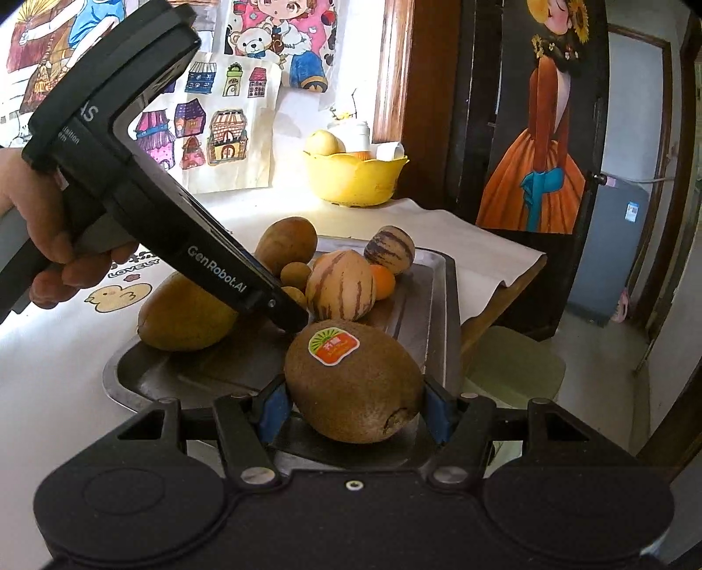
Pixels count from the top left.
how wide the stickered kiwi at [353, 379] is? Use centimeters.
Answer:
4.5 centimeters
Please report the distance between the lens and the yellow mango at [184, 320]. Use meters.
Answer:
0.175 meters
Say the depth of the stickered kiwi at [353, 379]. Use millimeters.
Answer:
109 millimeters
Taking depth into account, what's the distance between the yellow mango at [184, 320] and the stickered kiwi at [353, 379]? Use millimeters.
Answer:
120 millimeters
